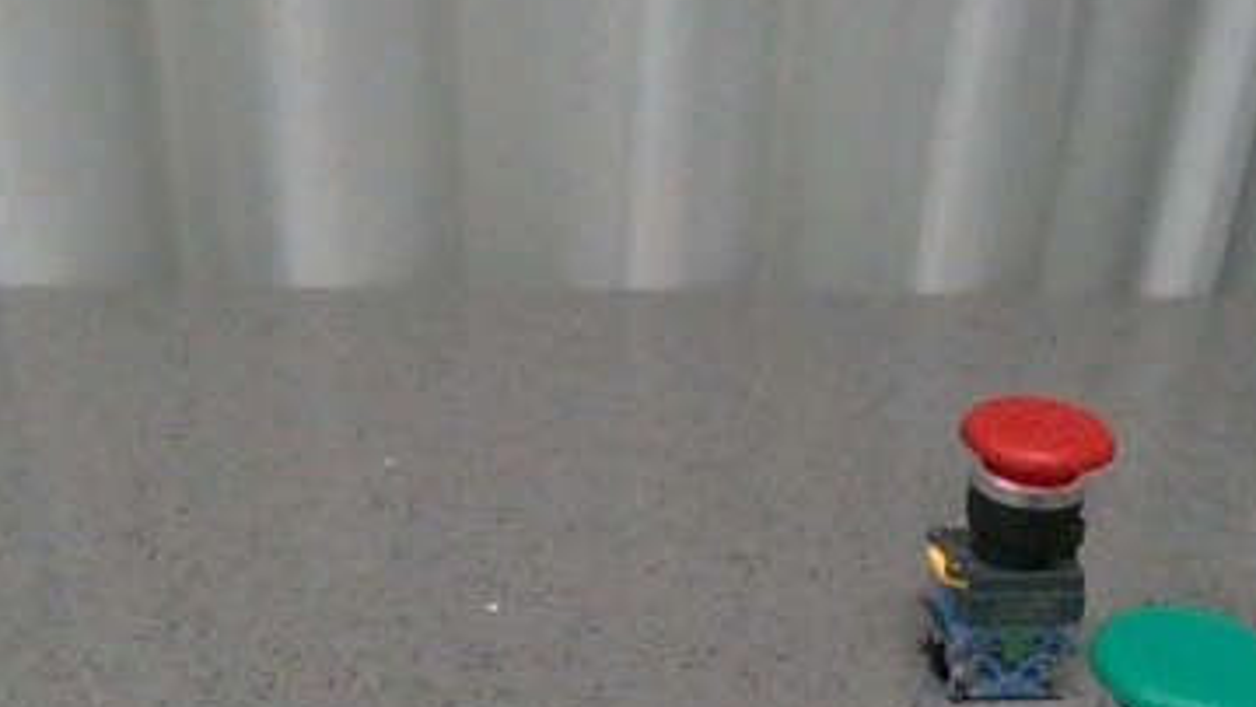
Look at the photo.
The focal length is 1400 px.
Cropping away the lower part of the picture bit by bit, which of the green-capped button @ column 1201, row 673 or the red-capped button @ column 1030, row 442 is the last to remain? The red-capped button
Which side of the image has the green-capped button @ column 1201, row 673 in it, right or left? Right
